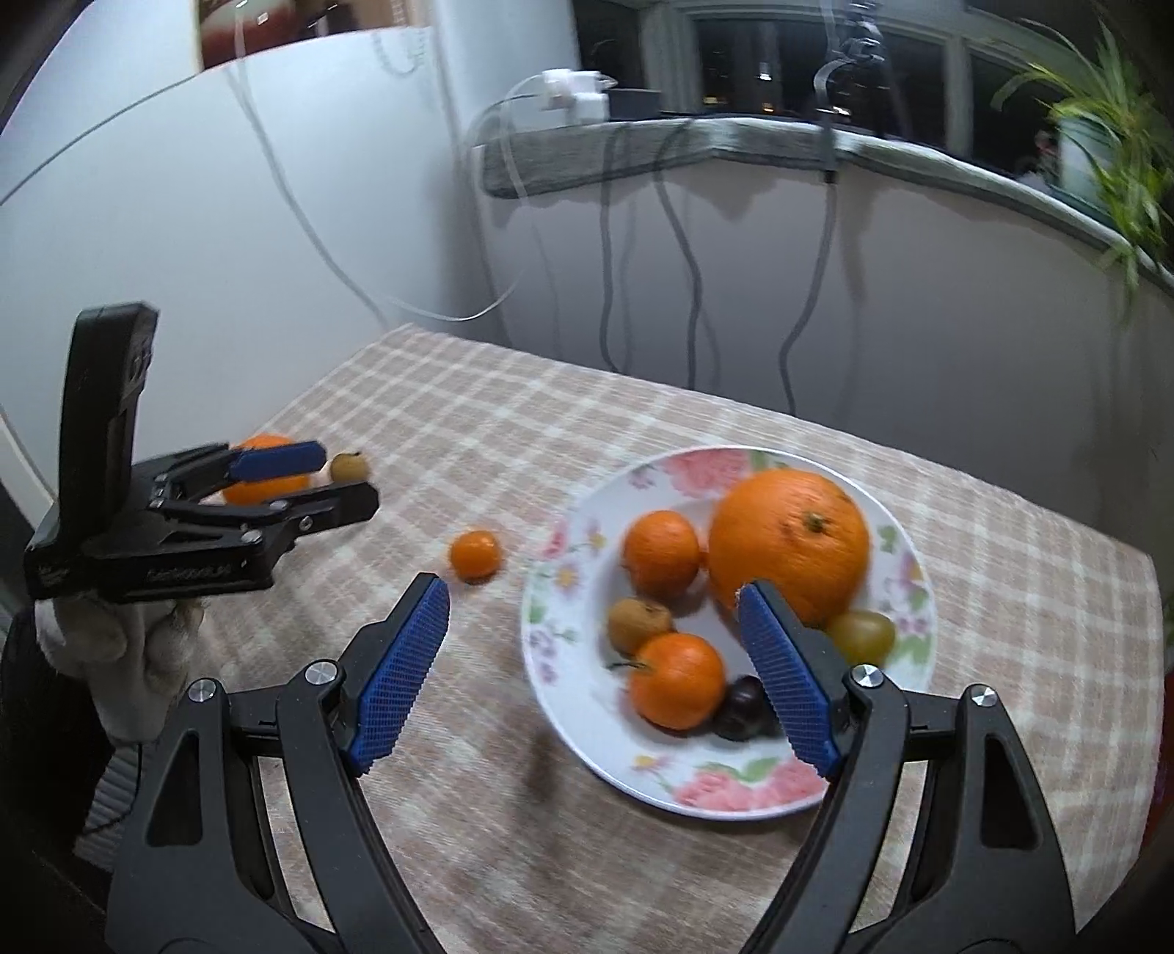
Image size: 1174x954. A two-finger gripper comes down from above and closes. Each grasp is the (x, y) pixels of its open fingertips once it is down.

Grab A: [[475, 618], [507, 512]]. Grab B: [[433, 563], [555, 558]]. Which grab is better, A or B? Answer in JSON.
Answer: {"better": "A", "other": "blocked"}

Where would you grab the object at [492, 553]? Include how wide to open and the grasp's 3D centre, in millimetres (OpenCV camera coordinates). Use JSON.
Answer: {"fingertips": [[466, 602], [487, 522]], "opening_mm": 52, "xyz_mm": [-60, 51, 232]}

